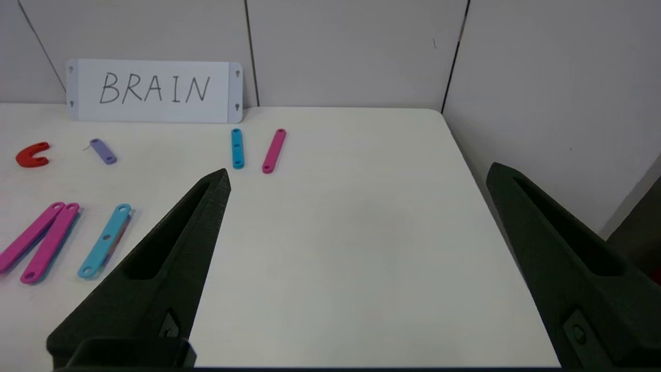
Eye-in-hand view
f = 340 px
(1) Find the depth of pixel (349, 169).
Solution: 55.7 centimeters.
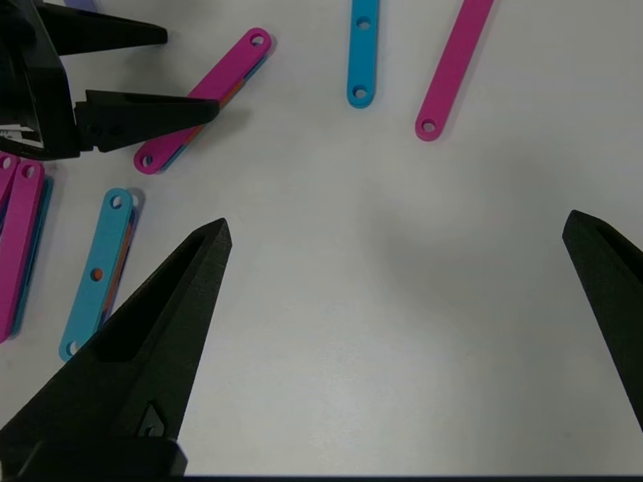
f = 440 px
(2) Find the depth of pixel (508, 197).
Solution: 26.5 centimeters.
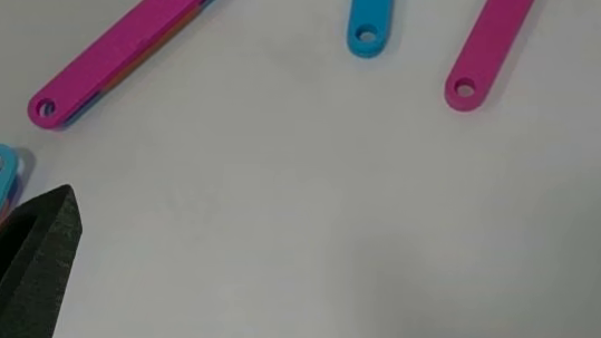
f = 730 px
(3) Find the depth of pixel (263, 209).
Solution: 31.8 centimeters.
